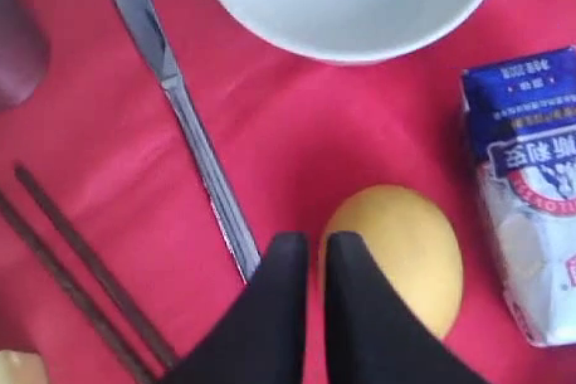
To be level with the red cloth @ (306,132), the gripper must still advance 158 millimetres.
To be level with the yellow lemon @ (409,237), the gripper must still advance 86 millimetres.
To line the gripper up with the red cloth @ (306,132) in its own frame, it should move 3 millimetres left and 36 millimetres down.
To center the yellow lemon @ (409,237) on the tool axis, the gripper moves 33 millimetres right and 46 millimetres down.
